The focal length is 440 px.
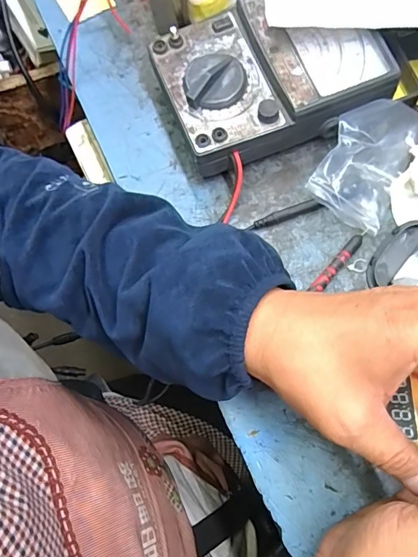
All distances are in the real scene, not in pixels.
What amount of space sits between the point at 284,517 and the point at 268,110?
11.46 inches

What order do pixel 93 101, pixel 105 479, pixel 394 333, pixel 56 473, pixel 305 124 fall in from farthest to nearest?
pixel 93 101 → pixel 305 124 → pixel 105 479 → pixel 56 473 → pixel 394 333

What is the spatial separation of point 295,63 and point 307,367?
239 mm

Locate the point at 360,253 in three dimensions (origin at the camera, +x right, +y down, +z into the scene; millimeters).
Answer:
(119, -19, 335)

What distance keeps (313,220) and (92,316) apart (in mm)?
182

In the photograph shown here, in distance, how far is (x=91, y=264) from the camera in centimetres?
28.3

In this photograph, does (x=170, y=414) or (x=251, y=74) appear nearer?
(x=251, y=74)

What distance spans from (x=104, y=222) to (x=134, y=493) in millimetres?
199

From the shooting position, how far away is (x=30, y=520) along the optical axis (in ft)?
0.732

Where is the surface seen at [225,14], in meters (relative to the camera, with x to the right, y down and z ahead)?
(0.016, -0.203, 0.379)

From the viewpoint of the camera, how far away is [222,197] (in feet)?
1.209

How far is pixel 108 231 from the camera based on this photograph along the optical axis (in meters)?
0.293

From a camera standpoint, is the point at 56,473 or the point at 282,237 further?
the point at 282,237

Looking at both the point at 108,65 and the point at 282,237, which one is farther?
the point at 108,65

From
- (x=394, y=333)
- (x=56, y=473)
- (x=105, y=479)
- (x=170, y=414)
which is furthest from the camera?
(x=170, y=414)

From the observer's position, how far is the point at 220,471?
516 millimetres

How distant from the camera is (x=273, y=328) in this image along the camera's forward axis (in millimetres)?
236

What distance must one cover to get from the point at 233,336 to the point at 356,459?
139mm

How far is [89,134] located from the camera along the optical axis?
1.446ft

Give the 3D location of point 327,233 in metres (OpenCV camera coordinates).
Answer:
(0.095, -0.034, 0.345)

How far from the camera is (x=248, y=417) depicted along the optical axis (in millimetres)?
303

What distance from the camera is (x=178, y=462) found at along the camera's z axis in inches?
18.97

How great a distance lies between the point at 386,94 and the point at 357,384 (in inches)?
9.49
